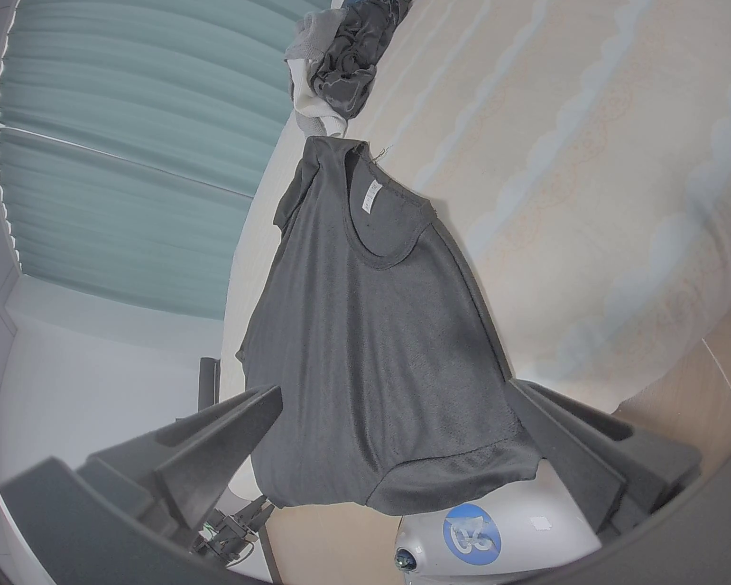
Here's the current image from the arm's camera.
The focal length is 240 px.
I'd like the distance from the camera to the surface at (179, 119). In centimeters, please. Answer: 107.8 cm
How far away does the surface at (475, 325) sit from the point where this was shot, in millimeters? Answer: 121 mm
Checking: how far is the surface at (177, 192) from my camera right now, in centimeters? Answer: 141.7 cm
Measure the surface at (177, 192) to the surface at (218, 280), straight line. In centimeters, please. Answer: 91.1 cm
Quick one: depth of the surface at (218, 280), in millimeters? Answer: 2129 mm
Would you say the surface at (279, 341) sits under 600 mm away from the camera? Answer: yes
